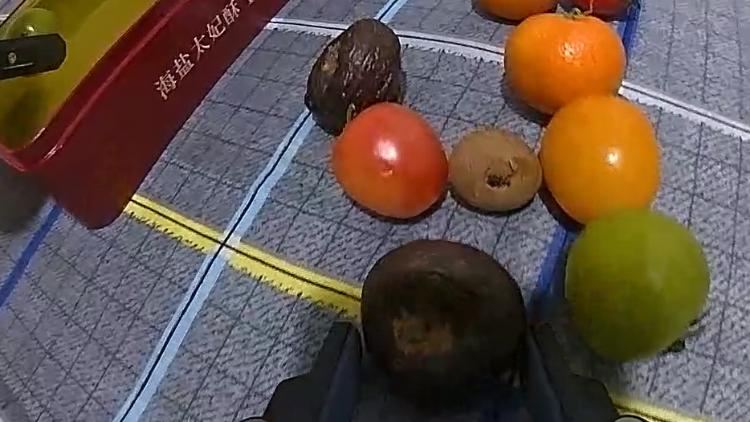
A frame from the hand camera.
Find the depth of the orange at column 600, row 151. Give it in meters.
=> I'd estimate 0.124 meters.
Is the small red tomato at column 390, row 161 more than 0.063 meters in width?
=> No.
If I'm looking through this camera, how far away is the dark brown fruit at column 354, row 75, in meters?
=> I'd estimate 0.154 meters.
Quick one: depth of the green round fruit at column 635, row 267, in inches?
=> About 4.0 inches from the camera.
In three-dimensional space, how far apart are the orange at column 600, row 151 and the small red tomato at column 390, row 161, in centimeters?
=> The distance is about 5.7 centimeters.
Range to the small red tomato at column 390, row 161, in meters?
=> I'd estimate 0.135 meters.
